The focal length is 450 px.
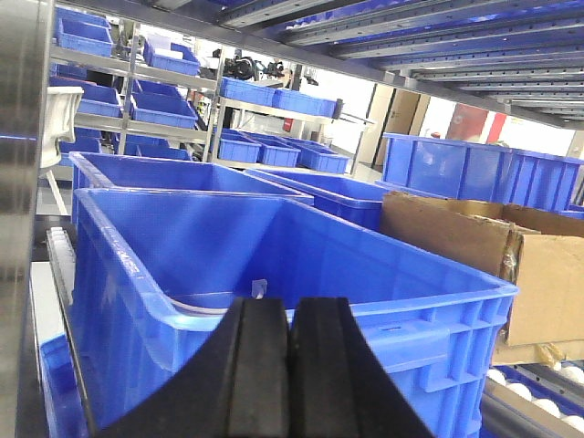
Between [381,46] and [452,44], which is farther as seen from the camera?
[381,46]

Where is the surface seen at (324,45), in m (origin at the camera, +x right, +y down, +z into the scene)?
(0.107, -0.383, 1.137)

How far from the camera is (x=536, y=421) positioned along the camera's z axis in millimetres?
498

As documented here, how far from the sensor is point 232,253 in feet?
2.33

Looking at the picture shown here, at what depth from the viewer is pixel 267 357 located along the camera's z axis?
9.3cm

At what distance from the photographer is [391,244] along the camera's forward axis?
0.53 m

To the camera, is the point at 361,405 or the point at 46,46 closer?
the point at 361,405

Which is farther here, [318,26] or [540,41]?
[318,26]

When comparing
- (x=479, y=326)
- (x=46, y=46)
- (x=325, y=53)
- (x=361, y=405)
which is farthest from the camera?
(x=325, y=53)

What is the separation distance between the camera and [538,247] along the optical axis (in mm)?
613

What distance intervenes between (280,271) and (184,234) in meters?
0.17

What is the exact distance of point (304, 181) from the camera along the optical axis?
1315 mm

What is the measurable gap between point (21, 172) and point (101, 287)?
217mm

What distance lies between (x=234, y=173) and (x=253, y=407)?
98.7 centimetres

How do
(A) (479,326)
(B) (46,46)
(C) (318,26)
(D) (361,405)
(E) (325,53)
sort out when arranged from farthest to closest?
(E) (325,53) > (C) (318,26) > (A) (479,326) > (B) (46,46) > (D) (361,405)

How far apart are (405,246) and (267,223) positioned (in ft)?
0.90

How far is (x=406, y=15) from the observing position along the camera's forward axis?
2.430 ft

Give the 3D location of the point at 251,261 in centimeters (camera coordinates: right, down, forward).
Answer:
(-4.9, 10.3, 73.0)

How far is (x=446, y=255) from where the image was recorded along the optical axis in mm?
705

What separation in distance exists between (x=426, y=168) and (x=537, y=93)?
40.4cm

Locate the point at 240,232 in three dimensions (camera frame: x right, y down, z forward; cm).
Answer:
(-6.5, 5.5, 71.0)

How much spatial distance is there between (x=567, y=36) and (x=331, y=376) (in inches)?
33.59

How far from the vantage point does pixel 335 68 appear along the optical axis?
118.6cm
